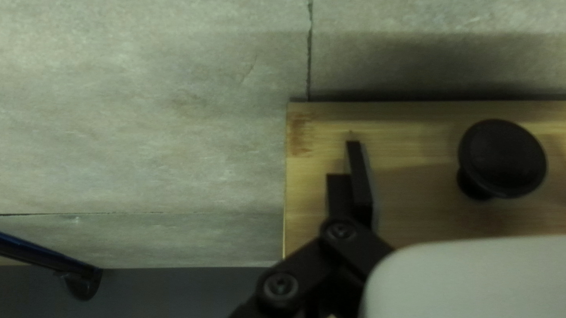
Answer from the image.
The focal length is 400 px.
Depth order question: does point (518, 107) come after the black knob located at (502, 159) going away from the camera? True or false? true
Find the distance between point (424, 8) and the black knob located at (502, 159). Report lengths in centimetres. 6.3 cm
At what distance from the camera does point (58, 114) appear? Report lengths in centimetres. 20.8 cm
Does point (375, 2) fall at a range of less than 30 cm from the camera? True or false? true
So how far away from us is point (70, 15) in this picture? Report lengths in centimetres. 14.3 cm
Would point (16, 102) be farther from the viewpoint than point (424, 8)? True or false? true
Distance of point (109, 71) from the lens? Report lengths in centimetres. 17.3 cm
